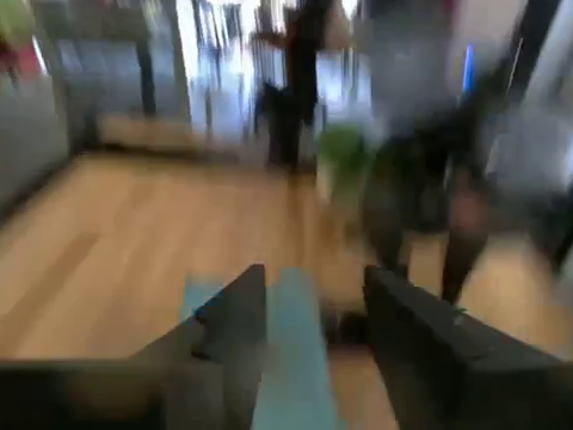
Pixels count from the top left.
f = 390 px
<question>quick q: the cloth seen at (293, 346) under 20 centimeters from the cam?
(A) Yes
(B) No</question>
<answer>B</answer>
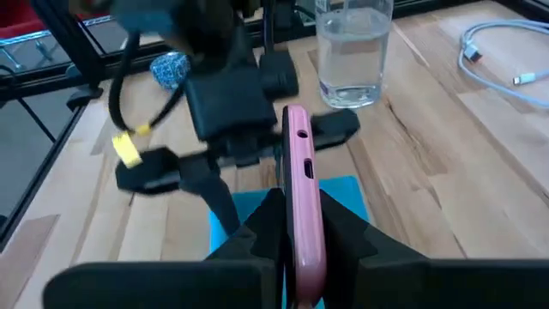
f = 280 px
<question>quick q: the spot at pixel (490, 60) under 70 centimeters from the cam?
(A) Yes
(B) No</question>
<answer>A</answer>
